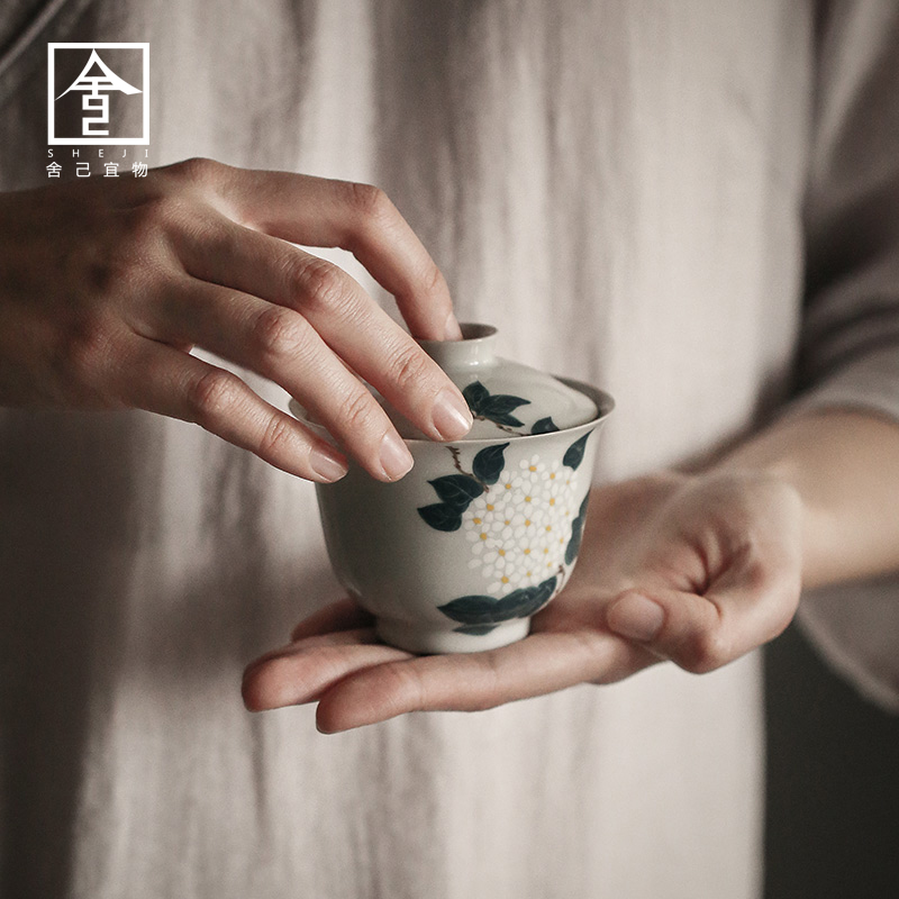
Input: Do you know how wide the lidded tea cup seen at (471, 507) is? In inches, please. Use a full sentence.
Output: Measured across, the lidded tea cup seen at (471, 507) comes to 3.5 inches.
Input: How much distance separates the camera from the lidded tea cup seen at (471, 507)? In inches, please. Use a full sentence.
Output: The distance from the camera to the lidded tea cup seen at (471, 507) comes out to 13.8 inches.
